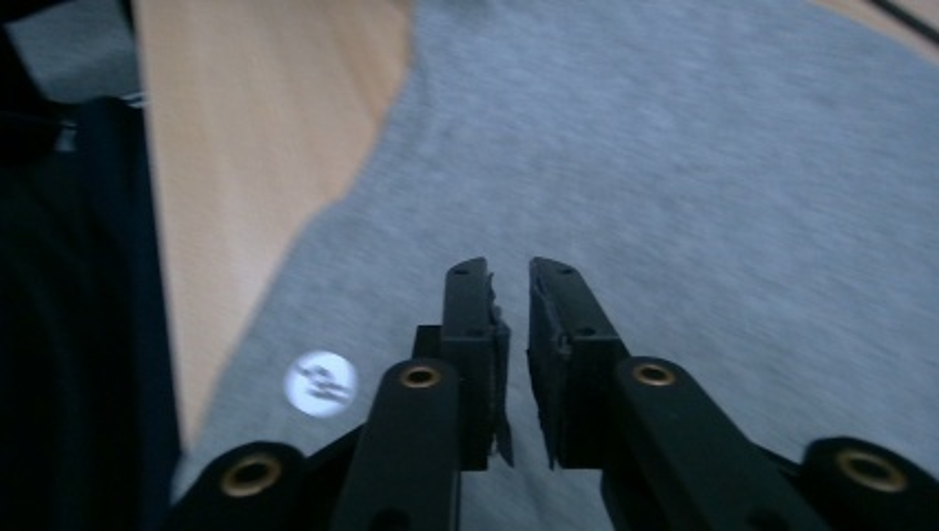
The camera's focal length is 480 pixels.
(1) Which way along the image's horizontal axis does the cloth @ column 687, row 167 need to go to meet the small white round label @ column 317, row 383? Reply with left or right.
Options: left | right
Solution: left
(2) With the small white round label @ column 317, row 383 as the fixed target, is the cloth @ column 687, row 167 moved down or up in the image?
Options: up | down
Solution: down
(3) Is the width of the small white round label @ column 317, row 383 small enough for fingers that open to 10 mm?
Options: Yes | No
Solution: No
